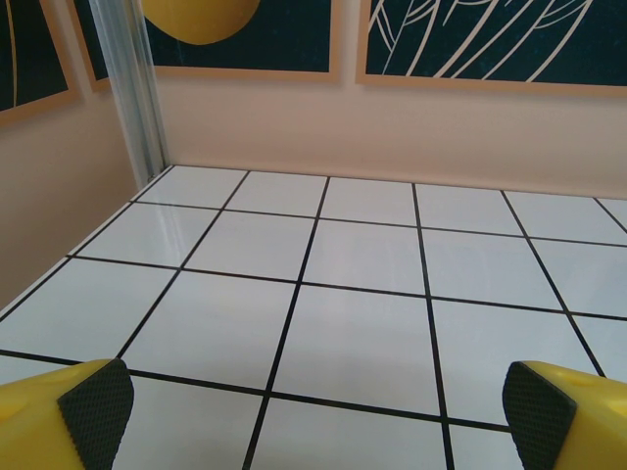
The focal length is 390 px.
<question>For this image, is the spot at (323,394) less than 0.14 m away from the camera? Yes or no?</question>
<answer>no</answer>
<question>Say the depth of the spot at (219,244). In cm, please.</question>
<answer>The depth is 35.3 cm.</answer>
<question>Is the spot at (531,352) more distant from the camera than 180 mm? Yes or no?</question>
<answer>yes</answer>
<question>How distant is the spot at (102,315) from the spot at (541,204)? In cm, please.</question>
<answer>Around 43.4 cm.</answer>
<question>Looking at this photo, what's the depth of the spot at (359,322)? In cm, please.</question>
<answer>Roughly 27.2 cm from the viewpoint.</answer>
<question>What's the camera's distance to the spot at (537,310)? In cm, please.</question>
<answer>Close to 28.3 cm.</answer>
